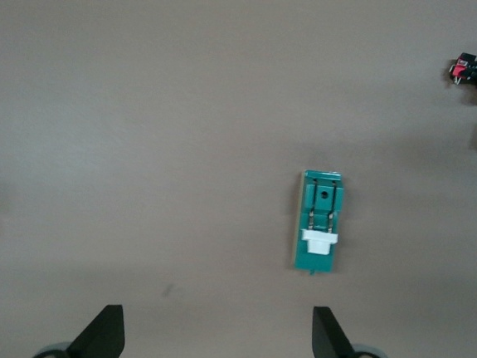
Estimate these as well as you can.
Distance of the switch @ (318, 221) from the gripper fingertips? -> 0.241m
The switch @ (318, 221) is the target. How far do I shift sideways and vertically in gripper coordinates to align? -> 0.105m right, 0.022m up
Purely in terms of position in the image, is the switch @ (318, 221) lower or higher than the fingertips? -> higher
